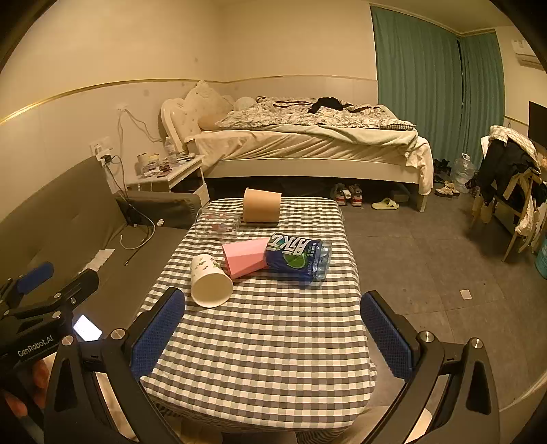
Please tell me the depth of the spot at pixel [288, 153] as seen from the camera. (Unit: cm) 144.3
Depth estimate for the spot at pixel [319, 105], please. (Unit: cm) 177.4
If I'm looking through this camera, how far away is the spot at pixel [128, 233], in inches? 36.1
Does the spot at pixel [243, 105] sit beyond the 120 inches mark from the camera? no
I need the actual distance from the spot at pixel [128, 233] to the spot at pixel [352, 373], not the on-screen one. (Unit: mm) 1121
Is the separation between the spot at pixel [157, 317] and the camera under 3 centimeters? no
